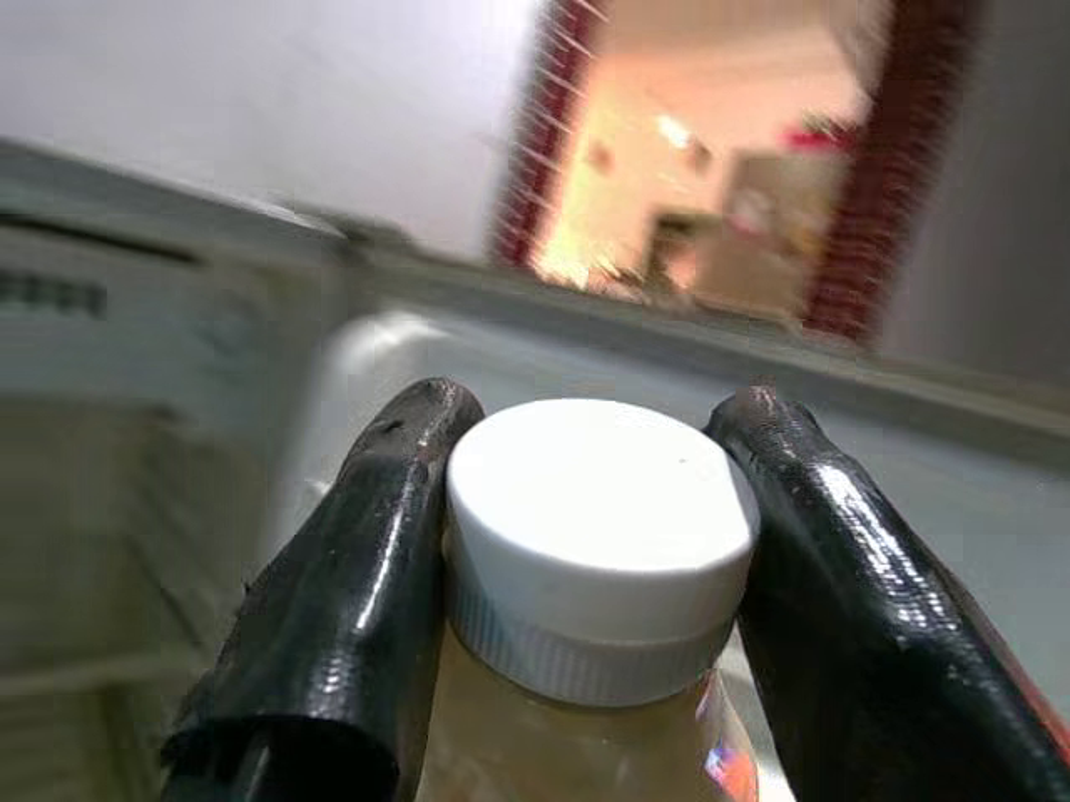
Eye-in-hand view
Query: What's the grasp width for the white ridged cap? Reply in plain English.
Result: About 3.2 centimetres.
